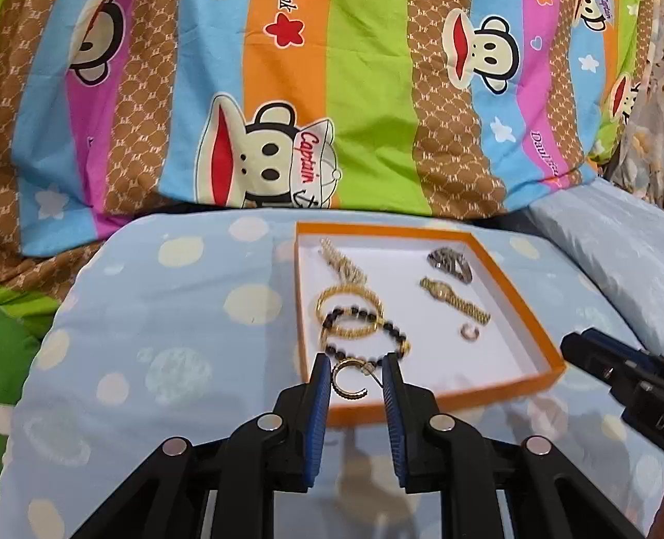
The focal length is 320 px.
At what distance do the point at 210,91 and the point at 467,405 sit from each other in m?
0.470

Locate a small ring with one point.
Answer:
[470, 331]

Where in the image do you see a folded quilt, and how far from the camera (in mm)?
(355, 72), 440 mm

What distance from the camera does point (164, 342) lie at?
0.734ft

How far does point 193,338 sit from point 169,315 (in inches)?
1.42

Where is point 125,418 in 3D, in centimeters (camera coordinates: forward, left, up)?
(16.8, 14.4, -10.0)

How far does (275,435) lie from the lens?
7.0cm

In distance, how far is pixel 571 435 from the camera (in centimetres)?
17.7

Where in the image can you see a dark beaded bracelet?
(381,331)

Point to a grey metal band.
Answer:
(451,264)

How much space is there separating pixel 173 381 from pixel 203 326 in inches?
2.18

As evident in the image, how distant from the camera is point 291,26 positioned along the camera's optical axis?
15.37 inches

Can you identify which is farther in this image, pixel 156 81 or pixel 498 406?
pixel 156 81

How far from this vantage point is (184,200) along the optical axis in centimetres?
41.3

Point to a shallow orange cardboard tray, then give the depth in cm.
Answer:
(510, 344), 25.7 cm

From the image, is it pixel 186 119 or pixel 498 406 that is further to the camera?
pixel 186 119

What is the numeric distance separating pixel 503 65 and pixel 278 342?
670mm

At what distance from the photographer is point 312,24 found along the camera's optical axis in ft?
1.327

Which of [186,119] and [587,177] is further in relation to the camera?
[587,177]

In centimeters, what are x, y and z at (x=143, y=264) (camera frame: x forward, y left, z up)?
(29.1, 19.7, 0.7)

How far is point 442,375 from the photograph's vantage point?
0.744 feet

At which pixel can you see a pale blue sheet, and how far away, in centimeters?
(158, 315), 24.3 centimeters

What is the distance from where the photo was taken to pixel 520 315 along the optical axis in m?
0.263
